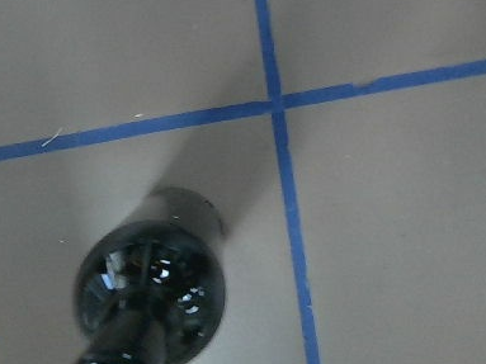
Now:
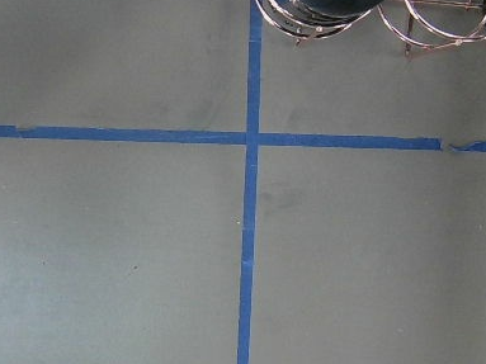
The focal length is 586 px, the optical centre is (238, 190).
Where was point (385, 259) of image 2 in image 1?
out of view
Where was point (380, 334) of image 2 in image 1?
out of view
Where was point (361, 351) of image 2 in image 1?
out of view
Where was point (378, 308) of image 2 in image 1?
out of view
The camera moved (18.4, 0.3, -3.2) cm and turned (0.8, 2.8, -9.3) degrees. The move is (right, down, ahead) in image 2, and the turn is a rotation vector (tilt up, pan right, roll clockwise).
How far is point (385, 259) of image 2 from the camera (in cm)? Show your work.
Same point in image 1: out of view, so can't triangulate
Estimated depth: about 48.9 cm
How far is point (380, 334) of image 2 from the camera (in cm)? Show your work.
Same point in image 1: out of view, so can't triangulate
Estimated depth: about 49.8 cm
